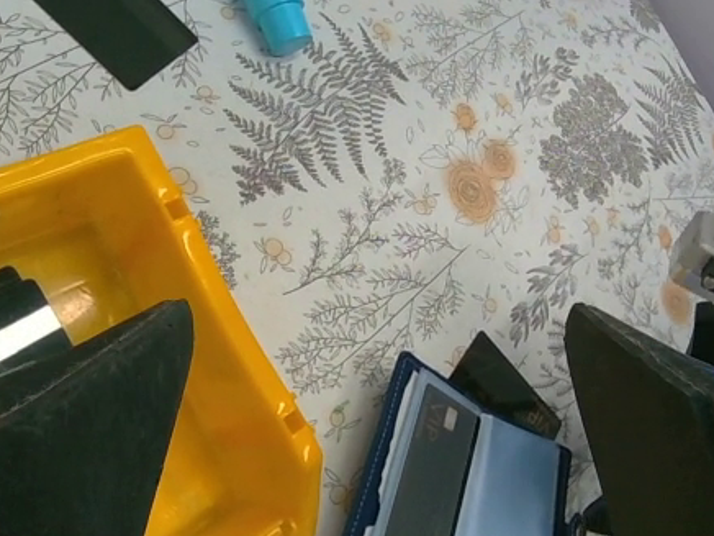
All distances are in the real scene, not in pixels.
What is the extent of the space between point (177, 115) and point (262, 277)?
94 millimetres

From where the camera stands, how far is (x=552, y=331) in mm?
431

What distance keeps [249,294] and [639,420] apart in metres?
0.242

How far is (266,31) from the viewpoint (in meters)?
0.354

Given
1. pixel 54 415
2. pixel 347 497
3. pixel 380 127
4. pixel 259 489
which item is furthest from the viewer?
pixel 380 127

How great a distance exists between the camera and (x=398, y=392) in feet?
1.053

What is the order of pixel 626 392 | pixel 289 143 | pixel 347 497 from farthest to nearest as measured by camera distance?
1. pixel 289 143
2. pixel 347 497
3. pixel 626 392

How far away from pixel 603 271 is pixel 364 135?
0.217 meters

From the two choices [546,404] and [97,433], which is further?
[546,404]

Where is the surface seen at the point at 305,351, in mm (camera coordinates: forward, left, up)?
(333, 26, -42)

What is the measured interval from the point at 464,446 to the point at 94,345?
0.887 ft

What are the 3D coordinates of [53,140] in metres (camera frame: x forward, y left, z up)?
(0.295, 0.138, 0.058)

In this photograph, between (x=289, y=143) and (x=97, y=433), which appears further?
(x=289, y=143)

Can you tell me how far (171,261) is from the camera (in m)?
0.242

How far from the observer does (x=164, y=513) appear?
10.97 inches

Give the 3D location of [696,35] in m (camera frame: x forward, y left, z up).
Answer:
(0.658, -0.365, 0.250)

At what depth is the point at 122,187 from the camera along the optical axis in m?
0.243

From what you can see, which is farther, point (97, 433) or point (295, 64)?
point (295, 64)

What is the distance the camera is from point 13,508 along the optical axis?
0.081 meters

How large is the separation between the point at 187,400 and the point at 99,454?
0.621 feet

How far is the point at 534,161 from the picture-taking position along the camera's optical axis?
0.467 metres

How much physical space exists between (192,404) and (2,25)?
0.636ft

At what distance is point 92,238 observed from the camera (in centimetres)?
28.7
